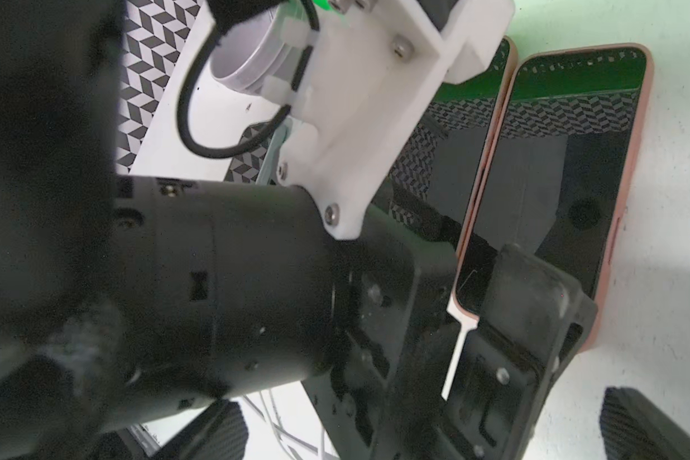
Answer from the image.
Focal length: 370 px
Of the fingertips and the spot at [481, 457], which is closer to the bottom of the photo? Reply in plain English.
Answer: The spot at [481, 457] is nearer the bottom of the photo than the fingertips.
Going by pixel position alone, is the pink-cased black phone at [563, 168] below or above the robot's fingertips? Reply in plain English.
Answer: The pink-cased black phone at [563, 168] appears above the robot's fingertips in the shot.
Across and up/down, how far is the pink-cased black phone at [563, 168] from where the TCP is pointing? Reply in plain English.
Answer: Jog 8 cm to the right and 1 cm up.
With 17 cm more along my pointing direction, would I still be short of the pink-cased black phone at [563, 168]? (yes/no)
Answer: no
